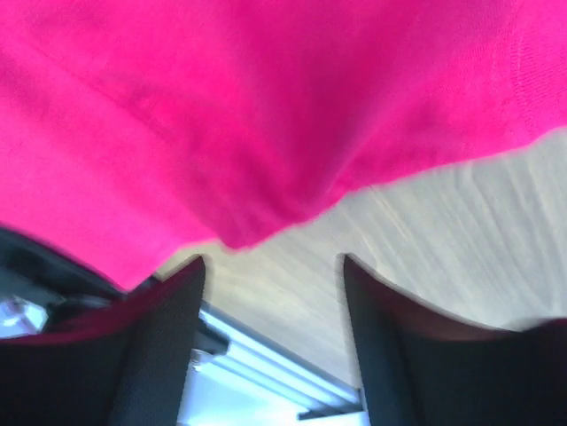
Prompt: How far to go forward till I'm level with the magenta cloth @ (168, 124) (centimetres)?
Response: About 4.0 centimetres

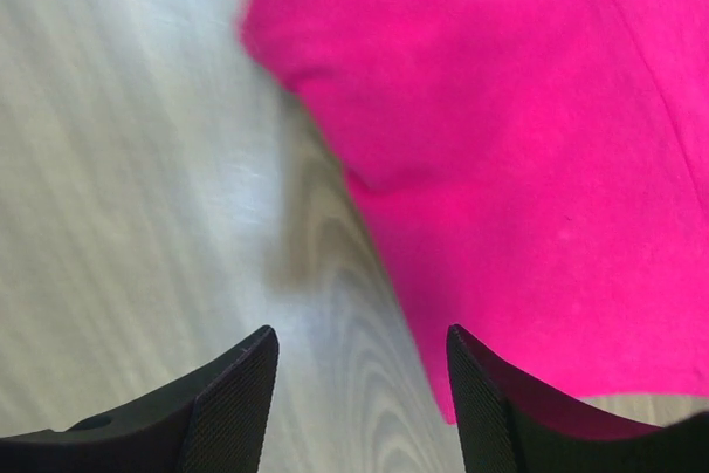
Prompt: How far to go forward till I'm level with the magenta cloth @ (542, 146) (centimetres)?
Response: About 5.1 centimetres

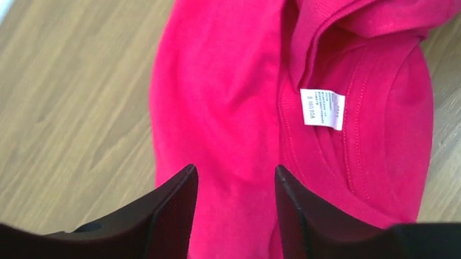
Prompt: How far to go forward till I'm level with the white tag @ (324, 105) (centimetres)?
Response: About 5.6 centimetres

